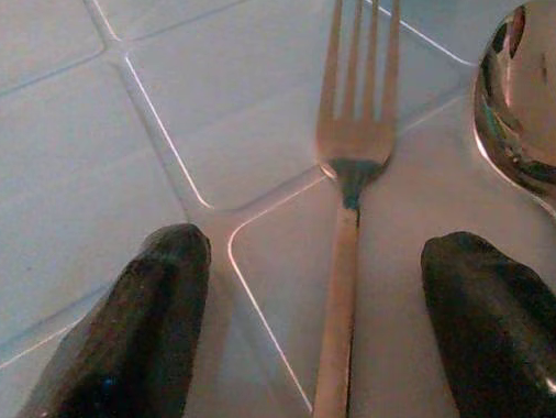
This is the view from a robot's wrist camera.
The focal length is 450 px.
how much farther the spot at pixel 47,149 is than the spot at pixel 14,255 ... 0.026 m
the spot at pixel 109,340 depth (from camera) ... 0.062 m
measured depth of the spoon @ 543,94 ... 0.118 m
